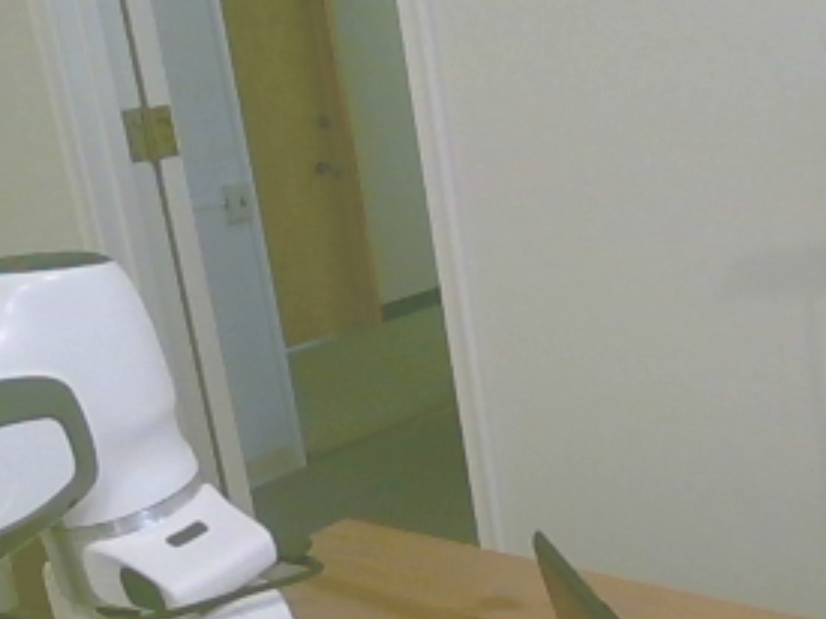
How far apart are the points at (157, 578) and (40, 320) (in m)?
0.135
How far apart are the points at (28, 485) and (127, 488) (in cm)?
6.5
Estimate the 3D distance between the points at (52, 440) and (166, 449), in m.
0.076
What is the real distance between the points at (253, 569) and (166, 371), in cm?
11.2
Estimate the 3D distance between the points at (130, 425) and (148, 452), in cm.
1.9
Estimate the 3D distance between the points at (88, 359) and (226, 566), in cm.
12.1
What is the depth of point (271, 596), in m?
0.604
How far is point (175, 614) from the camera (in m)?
0.576
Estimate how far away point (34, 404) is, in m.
0.537
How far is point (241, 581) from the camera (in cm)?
59.2
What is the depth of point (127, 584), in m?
0.591
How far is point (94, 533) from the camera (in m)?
0.594
